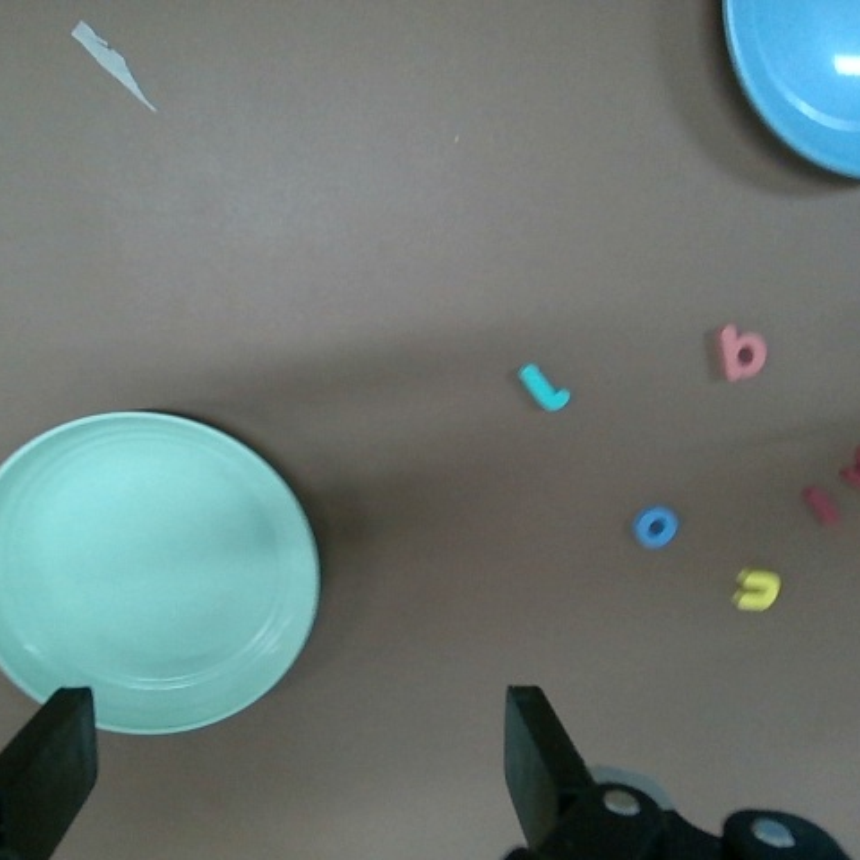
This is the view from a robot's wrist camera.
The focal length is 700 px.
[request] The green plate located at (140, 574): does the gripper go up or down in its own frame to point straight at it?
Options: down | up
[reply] down
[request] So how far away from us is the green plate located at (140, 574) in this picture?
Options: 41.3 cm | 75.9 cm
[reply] 41.3 cm
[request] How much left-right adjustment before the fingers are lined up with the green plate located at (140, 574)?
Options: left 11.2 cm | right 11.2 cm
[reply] left 11.2 cm
